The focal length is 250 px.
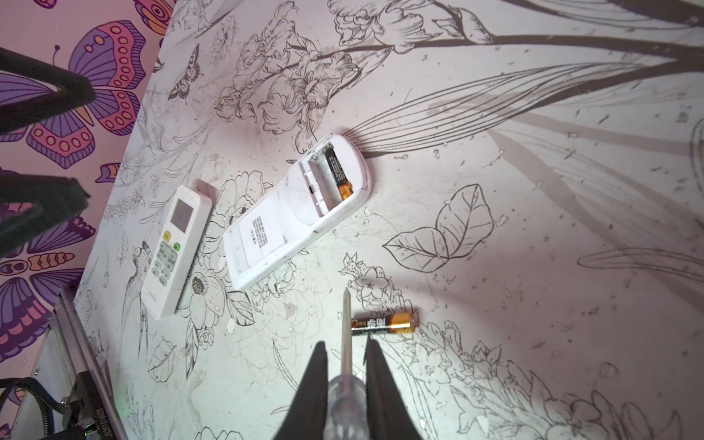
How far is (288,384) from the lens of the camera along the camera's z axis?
0.602ft

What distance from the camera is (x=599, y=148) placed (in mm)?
119

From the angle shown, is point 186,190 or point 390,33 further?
point 186,190

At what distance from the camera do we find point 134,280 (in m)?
0.33

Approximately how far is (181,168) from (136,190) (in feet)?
0.40

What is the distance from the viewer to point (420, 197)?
0.16m

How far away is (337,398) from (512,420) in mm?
106

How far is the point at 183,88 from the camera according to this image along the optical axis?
35.7 cm

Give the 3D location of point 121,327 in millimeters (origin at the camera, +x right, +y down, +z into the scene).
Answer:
(-297, 141, 328)

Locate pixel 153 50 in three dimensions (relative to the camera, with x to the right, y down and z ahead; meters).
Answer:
(-0.371, -0.296, 0.478)

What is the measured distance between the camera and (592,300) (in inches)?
4.36

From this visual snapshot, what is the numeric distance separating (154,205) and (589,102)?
44.4 cm

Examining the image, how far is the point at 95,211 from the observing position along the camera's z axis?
476mm

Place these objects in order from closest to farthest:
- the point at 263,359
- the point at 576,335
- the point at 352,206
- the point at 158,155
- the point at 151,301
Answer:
the point at 576,335
the point at 352,206
the point at 263,359
the point at 151,301
the point at 158,155

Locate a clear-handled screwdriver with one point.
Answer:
(345,331)

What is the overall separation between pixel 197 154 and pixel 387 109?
247 millimetres

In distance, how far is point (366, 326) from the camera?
0.15m

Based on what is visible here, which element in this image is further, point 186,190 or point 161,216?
point 161,216
